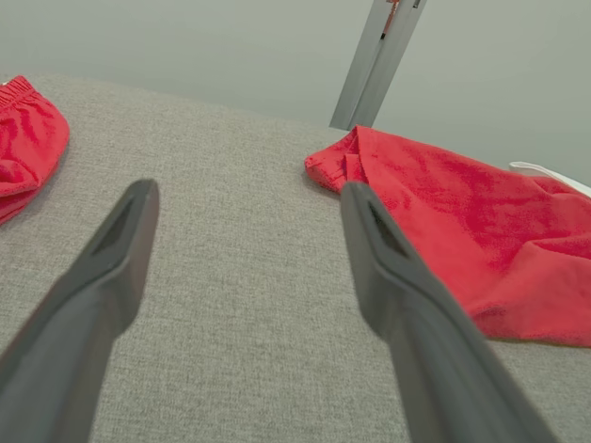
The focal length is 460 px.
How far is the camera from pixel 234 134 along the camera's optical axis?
0.397 meters

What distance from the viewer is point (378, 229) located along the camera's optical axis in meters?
0.094

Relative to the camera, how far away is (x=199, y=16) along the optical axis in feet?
2.168

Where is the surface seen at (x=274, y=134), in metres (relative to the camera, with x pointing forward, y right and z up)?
(0.417, -0.019, 0.080)

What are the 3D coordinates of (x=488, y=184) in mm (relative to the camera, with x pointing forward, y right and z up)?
(361, 142, 28)

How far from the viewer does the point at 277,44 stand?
0.702 metres

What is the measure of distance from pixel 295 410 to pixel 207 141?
0.226 m

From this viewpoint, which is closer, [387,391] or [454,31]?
[387,391]

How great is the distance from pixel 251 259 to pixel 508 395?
0.213 metres

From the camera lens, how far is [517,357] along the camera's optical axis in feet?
0.915

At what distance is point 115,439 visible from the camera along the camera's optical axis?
0.593 feet

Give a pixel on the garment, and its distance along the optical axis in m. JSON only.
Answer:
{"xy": [555, 262], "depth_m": 0.302}

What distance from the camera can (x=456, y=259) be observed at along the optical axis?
0.328 metres

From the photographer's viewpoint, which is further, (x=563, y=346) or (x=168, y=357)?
(x=563, y=346)

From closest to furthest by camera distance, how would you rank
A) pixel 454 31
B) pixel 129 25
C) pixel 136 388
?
pixel 136 388 → pixel 129 25 → pixel 454 31

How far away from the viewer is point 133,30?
2.169 ft

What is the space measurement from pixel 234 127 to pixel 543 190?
0.244m

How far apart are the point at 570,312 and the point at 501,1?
574 millimetres
